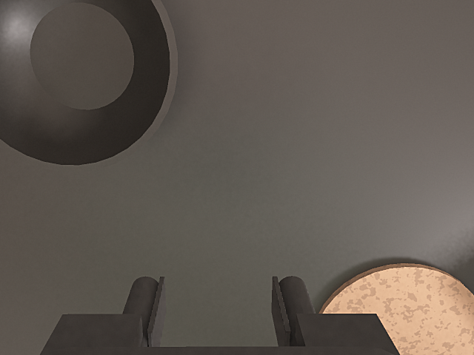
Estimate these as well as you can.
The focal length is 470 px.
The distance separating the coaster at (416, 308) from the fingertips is 15 centimetres.
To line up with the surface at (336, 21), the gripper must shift right.
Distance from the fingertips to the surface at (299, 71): 12 centimetres.
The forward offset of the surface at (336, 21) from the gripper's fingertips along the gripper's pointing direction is 9 centimetres.
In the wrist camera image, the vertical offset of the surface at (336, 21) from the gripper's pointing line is 8 centimetres up.
